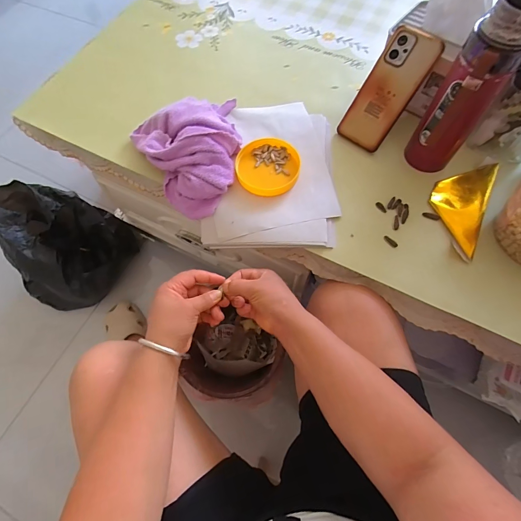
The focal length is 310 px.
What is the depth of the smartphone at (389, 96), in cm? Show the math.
Opposite edges: (423, 31), (357, 145)
Actual span parallel to the image plane: about 20.3 cm
Span in the image = sqrt((423 - 357)^2 + (145 - 31)^2) = 132 px
Depth = focal length * actual span / span in the image = 310 * 20.3 / 132 = 47.7 cm
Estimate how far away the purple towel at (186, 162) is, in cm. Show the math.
Opposite edges: (190, 98), (190, 219)
Actual span parallel to the image plane: about 18.9 cm
Span in the image = 219 - 98 = 121 px
Depth = focal length * actual span / span in the image = 310 * 18.9 / 121 = 48.4 cm
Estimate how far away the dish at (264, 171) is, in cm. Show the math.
Opposite edges: (234, 167), (300, 167)
Actual span parallel to the image plane: about 10.1 cm
Span in the image = 300 - 234 = 66 px
Depth = focal length * actual span / span in the image = 310 * 10.1 / 66 = 47.4 cm
